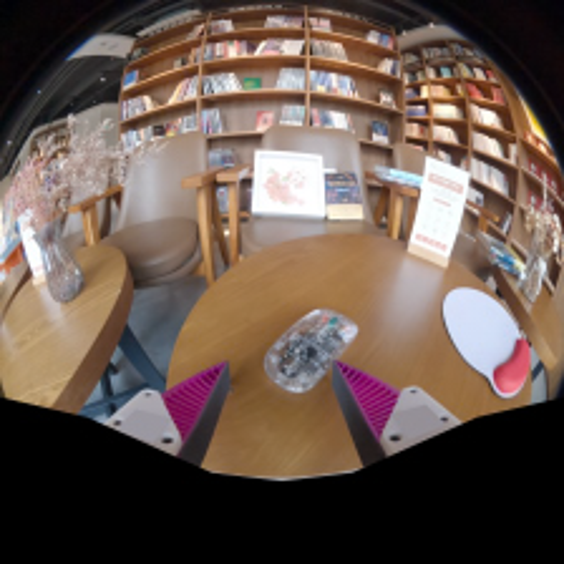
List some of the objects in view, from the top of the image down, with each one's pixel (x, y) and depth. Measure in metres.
1. dark book: [378, 129], 1.507 m
2. brown leather chair: [338, 149], 0.857 m
3. white framed picture: [285, 185], 0.845 m
4. dark book: [343, 192], 0.845 m
5. white sign card: [436, 225], 0.375 m
6. brown leather chair: [164, 227], 0.784 m

